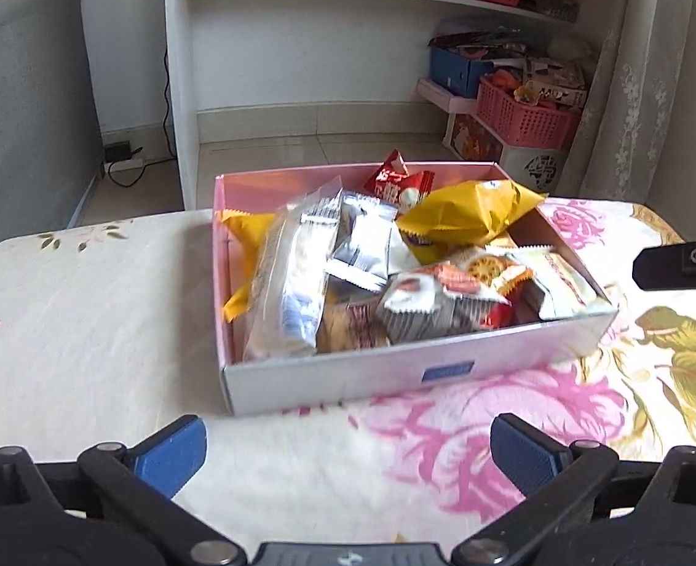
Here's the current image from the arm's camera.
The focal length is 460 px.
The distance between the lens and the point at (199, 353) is 278 mm.
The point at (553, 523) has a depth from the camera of 63 mm.
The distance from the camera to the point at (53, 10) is 606 mm.
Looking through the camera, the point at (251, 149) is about 1162 mm away.
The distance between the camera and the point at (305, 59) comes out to 1099 mm.
